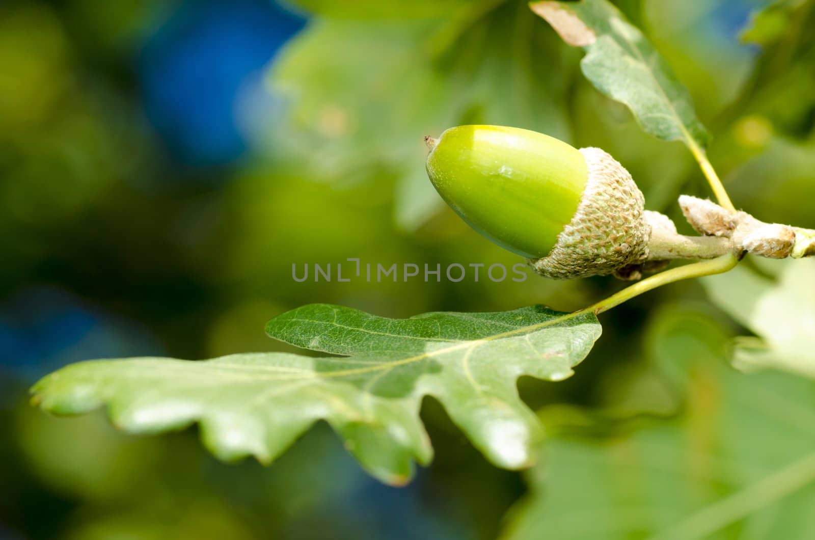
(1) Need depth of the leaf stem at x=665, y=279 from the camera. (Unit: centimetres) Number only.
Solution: 11.0
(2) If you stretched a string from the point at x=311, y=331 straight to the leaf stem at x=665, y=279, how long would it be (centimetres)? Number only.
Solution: 4.1
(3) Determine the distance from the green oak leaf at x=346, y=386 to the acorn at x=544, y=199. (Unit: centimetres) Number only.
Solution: 3.1
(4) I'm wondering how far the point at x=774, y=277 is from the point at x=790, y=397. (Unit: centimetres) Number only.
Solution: 3.5
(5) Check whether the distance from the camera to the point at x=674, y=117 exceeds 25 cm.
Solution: no
